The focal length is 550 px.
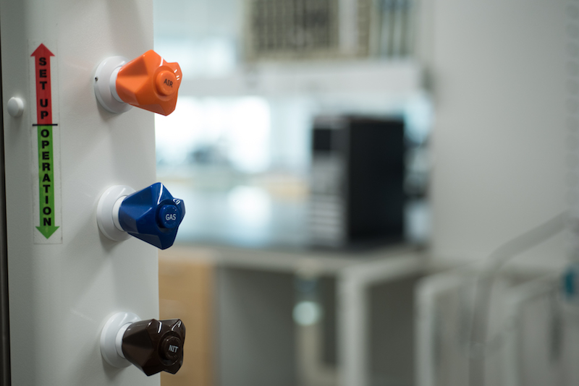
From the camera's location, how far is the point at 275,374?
2.23 meters

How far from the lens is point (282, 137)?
4820 mm

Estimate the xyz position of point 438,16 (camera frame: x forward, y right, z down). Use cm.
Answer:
(191, 51, -61)

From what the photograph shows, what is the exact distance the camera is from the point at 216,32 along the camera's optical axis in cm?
464

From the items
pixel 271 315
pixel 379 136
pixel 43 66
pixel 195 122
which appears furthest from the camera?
pixel 195 122

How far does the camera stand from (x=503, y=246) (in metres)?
1.77

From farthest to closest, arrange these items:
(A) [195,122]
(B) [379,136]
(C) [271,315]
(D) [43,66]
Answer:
(A) [195,122], (C) [271,315], (B) [379,136], (D) [43,66]

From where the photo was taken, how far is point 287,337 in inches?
91.3

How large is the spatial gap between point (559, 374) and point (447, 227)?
0.56 meters

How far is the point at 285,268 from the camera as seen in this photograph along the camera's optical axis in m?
1.75

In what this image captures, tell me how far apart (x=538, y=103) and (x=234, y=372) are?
136 centimetres

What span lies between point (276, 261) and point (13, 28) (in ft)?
4.78

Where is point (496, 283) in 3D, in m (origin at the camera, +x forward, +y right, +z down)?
(1.83, 0.68, 0.30)

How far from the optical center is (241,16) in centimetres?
229

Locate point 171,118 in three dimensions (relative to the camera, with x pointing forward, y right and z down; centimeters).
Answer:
(435, -93, -59)

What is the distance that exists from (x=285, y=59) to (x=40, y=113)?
1.76 m

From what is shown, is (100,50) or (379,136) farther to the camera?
(379,136)

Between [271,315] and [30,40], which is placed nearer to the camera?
[30,40]

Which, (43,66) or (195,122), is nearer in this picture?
(43,66)

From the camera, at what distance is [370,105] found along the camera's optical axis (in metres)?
2.56

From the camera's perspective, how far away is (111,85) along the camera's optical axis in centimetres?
36

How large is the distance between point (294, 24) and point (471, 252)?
1018 mm

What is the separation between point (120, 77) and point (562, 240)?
161 cm
